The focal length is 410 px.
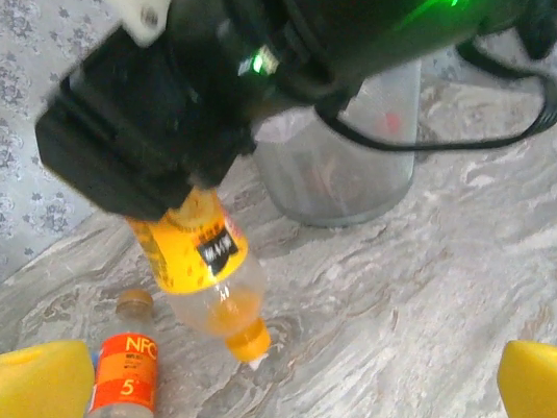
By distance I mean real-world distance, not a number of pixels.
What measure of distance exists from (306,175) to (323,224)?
0.084 meters

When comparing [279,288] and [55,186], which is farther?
[55,186]

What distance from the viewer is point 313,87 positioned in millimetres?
130

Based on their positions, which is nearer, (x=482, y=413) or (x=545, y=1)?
(x=545, y=1)

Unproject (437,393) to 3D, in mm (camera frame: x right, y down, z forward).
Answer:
(142, 164, 356)

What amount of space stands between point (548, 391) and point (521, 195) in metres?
0.492

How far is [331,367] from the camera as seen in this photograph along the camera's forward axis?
1.302 ft

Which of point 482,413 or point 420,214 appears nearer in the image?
point 482,413

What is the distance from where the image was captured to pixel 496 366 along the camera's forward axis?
0.361m

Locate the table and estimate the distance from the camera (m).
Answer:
(419,273), 0.450 m

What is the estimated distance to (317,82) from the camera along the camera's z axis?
0.423 feet

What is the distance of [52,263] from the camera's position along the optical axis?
24.08 inches

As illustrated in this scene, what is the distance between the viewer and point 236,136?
161mm

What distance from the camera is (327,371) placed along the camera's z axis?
15.56 inches

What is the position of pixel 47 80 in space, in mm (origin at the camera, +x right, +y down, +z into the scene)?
(-320, -178, 570)

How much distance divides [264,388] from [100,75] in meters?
0.347

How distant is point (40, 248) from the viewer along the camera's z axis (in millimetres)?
633

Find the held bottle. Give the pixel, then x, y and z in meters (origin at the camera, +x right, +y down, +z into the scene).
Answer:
(205, 262), at (-0.041, 0.030, 0.232)

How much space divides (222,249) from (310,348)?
0.227 meters
